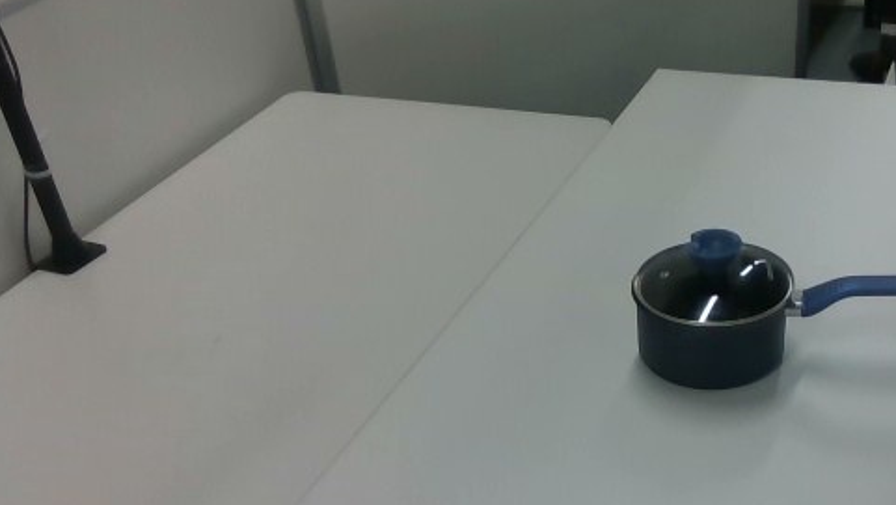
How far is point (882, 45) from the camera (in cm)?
101.0
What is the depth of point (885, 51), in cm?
101.2
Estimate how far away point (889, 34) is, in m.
1.003
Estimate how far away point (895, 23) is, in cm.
99.0
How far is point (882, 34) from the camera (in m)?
1.011
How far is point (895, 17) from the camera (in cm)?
97.3
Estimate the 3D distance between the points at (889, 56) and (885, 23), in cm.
3.1
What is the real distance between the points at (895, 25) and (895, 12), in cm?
2.1
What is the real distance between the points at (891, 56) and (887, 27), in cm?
2.7
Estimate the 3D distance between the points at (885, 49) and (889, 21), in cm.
3.5
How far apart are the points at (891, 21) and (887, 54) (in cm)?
3.9
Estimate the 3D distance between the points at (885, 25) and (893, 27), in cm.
0.7
